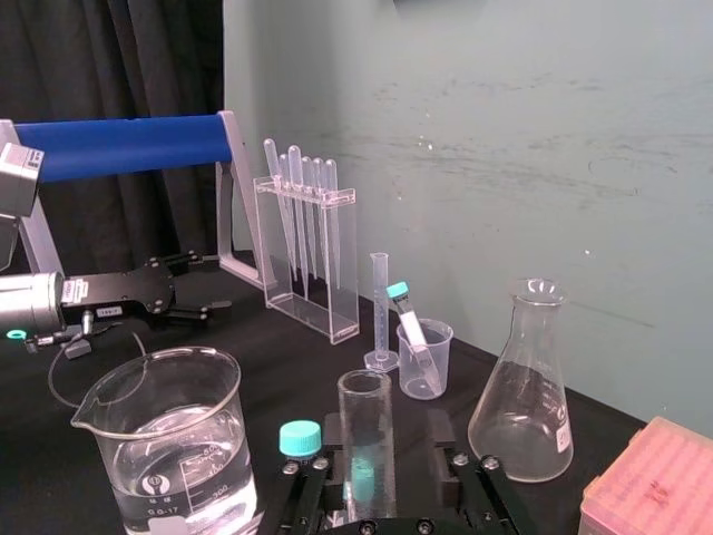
[request] What is the depth value of the surface at (332, 208)? (Unit: inches)
[reply] about 19 inches
[request] How long would a straight line from the surface at (428, 19) to the surface at (314, 140) be? (Unit: inches)
[reply] about 17 inches
[request] In the actual world, the surface at (681, 343) is how far from the surface at (563, 440)? (Unit: inches)
[reply] about 15 inches
[request] Need depth of the surface at (314, 140) from the camera. (Unit: inches)
[reply] about 43 inches
